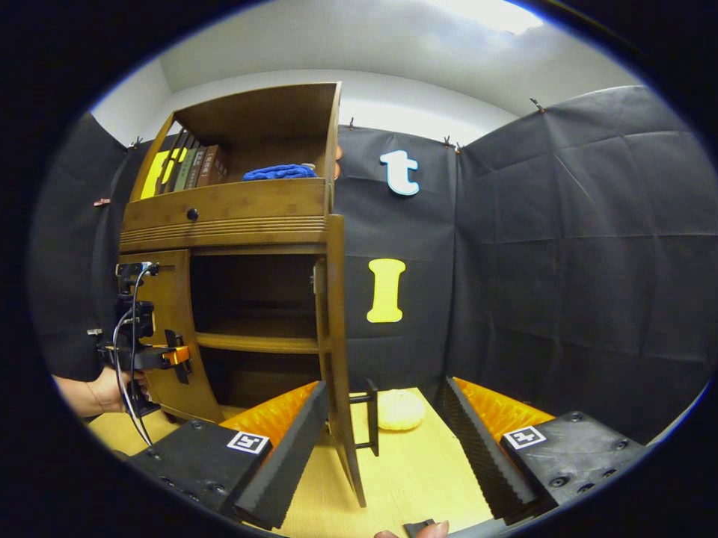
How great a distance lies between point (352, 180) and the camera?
290 mm

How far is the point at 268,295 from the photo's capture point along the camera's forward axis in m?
0.22

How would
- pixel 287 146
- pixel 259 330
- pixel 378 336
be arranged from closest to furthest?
pixel 259 330 < pixel 287 146 < pixel 378 336

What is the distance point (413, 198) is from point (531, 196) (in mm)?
156

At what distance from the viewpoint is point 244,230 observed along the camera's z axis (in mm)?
113

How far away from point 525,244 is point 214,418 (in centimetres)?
33.6

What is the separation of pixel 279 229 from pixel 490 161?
0.29 metres

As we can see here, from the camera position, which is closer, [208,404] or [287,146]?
[208,404]

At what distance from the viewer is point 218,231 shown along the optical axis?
0.11 m

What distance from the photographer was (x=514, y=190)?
0.22 m

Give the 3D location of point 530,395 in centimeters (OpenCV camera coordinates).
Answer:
(17.2, 14.8, 16.4)

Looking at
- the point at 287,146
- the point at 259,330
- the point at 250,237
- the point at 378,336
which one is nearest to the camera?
the point at 250,237

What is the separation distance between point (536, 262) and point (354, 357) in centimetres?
24.5

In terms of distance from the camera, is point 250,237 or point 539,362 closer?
point 250,237

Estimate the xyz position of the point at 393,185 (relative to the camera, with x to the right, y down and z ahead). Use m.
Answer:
(0.044, -0.127, 0.299)

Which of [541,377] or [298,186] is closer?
[298,186]

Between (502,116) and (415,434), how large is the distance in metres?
0.68

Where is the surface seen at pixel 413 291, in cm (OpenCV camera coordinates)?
(6.9, 3.3, 29.9)

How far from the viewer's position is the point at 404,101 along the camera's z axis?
1.069 feet

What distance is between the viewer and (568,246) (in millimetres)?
154

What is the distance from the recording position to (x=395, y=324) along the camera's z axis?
0.960 ft

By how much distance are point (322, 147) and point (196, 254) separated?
0.617 feet

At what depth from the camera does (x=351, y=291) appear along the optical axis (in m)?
0.28
